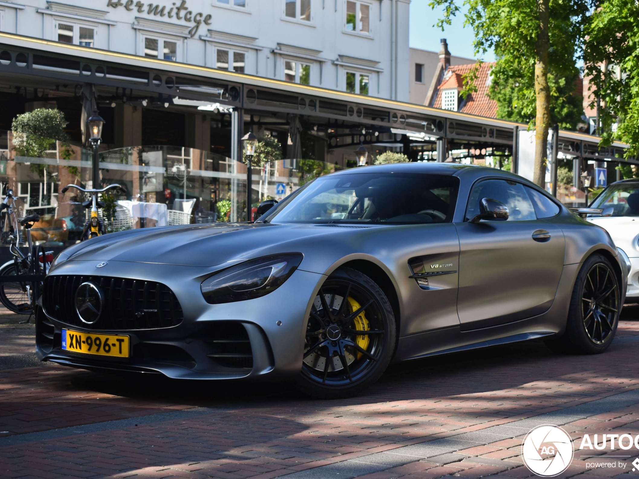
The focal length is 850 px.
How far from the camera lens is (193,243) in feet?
16.4

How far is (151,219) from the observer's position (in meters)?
17.4

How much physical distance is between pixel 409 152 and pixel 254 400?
2962cm

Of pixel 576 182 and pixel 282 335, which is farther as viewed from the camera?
pixel 576 182

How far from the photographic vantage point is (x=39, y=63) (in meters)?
18.6

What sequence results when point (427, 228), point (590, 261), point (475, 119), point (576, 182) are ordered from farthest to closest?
point (576, 182)
point (475, 119)
point (590, 261)
point (427, 228)

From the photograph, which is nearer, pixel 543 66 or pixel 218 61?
pixel 543 66

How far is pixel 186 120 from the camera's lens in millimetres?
32413

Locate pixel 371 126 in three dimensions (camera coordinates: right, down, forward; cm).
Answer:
(188, -409, 3087)

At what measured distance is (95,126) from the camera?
15884mm

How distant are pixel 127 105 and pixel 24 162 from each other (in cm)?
1482

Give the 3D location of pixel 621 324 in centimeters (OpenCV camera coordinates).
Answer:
(325, 91, 911)

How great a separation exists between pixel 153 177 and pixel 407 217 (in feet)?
41.6

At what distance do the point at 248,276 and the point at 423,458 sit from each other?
151 centimetres

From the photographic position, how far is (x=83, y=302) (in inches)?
193

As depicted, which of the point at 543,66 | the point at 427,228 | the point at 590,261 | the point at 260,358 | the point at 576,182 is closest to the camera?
the point at 260,358

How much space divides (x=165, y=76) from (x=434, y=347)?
16.6 meters

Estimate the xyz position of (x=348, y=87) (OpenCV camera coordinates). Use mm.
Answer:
(1194, -6332, 35581)

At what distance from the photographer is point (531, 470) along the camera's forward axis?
3.38m

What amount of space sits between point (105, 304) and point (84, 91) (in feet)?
52.8

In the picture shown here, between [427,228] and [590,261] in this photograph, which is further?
[590,261]

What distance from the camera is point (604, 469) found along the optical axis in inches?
135

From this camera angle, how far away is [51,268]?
541 centimetres
